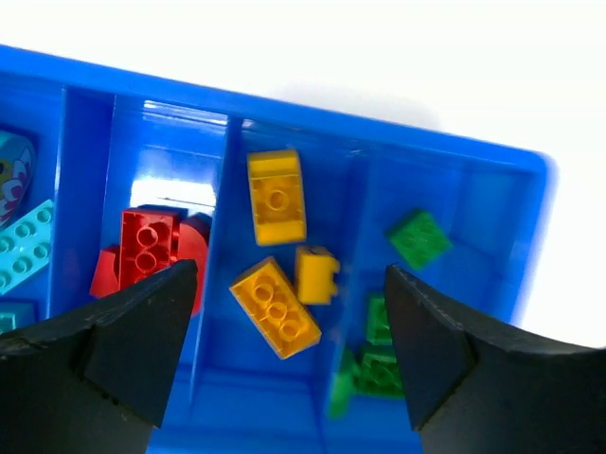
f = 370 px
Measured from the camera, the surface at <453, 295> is 25.8 cm away.
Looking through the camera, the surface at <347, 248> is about 24.3 cm away.
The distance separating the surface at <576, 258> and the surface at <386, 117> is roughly 19.3 cm.
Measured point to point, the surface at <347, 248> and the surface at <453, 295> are 8.4 cm apart.
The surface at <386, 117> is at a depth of 26.2 cm.
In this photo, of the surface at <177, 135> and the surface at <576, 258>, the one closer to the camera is the surface at <177, 135>.
